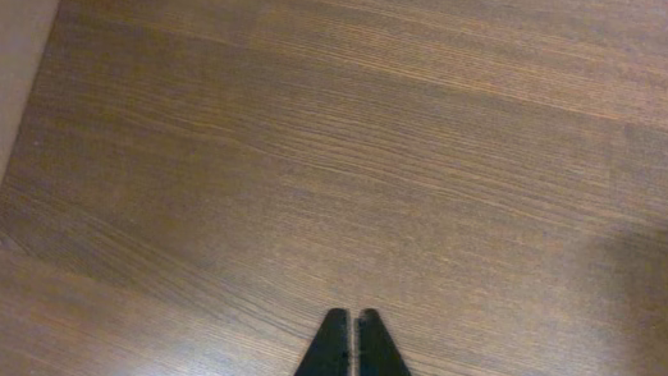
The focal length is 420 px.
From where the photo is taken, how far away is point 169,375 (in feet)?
1.397

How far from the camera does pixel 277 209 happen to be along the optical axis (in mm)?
417

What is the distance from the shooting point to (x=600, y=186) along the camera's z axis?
1.151 ft

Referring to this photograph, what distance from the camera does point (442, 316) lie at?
371 millimetres

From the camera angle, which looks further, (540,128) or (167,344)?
(167,344)

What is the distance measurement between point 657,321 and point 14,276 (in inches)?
25.21

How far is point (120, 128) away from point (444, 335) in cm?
39.9

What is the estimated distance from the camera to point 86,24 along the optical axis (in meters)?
0.494

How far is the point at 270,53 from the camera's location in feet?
1.430

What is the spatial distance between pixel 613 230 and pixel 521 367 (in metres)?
0.144

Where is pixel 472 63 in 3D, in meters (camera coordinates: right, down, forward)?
(0.133, -0.119, 0.387)

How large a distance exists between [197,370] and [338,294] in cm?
16.1

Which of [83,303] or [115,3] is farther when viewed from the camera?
[115,3]

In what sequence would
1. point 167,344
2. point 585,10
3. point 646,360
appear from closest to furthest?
1. point 646,360
2. point 585,10
3. point 167,344

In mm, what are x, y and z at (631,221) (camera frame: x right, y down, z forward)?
(258, 30, 342)

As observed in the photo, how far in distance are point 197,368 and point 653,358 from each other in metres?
0.412

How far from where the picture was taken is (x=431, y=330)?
1.220 ft

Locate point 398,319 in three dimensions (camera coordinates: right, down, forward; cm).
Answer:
(6.0, 12.0, 38.0)

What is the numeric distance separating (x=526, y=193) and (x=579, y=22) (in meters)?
0.169

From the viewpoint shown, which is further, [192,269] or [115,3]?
[115,3]

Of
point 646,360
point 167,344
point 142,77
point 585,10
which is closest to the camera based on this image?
point 646,360

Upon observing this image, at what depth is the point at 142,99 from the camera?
0.466 meters

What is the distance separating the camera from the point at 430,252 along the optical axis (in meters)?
0.379
